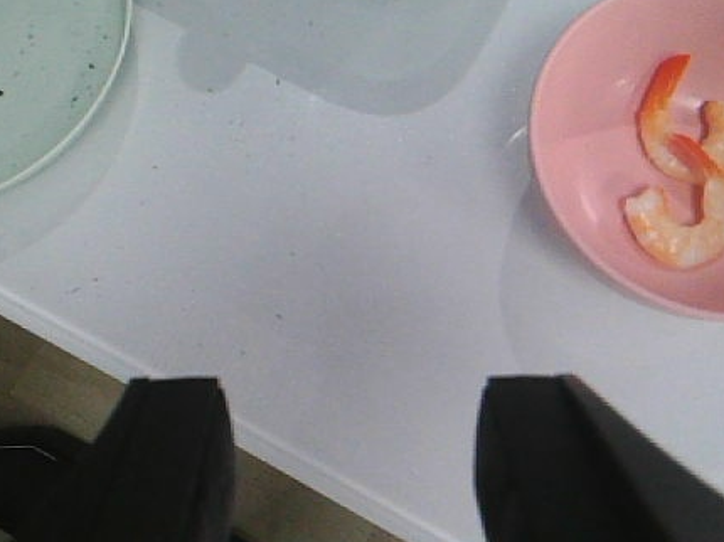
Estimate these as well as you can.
- Say the depth of the point at (697, 182). Tell me briefly.
- The camera sees the point at (697, 182) at a depth of 35.2 centimetres.
- What depth would a depth sensor at the camera report for the point at (633, 354)? Tell me briefly.
- The point at (633, 354) has a depth from the camera of 34.7 centimetres.
- What is the depth value of the point at (22, 290)? Tell me briefly.
- The point at (22, 290) sits 34.2 centimetres from the camera.
